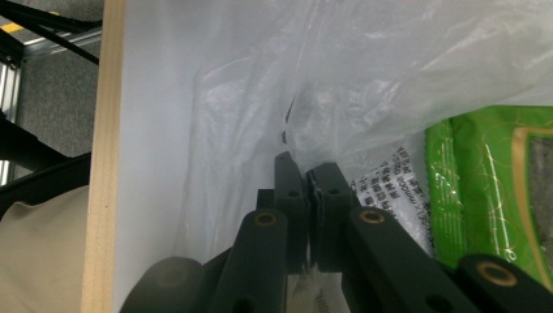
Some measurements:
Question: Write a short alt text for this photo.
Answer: A robot gripper reaches down towards clear plastic packaging on a white surface, with a shiny packet at the right.

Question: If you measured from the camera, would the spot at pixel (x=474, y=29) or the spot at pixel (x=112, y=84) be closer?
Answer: the spot at pixel (x=474, y=29)

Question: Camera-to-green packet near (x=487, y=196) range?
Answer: 9.5cm

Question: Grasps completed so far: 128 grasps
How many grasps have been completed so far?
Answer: So far, 128 grasps have been completed.

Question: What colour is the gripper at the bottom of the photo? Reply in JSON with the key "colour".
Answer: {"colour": "black"}

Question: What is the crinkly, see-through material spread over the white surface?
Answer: It is a sheet or bag of clear plastic.

